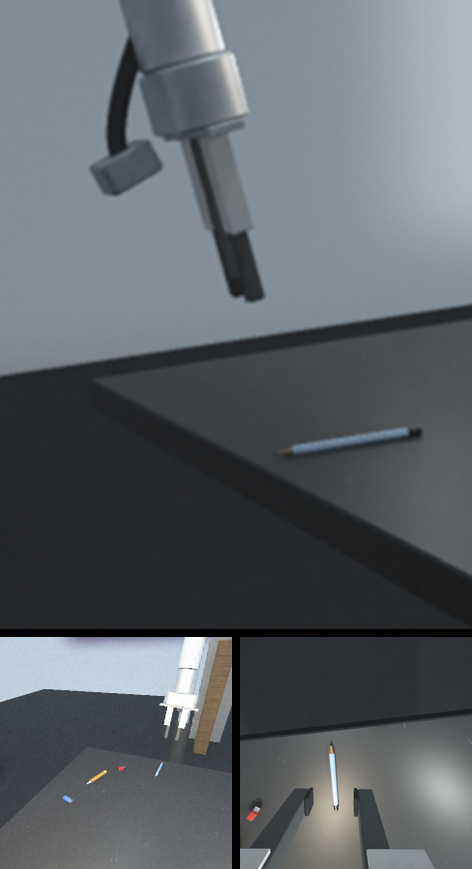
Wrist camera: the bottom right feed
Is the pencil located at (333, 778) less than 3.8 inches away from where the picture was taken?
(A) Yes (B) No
B

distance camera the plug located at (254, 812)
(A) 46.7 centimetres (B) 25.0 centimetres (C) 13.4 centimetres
B

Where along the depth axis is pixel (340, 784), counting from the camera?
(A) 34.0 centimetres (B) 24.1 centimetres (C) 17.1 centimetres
B

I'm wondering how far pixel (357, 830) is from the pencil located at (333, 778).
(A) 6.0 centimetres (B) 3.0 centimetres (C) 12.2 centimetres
C

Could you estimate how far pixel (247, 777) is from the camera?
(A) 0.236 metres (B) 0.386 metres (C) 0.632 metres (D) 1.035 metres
A

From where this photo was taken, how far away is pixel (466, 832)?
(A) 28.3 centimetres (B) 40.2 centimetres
A

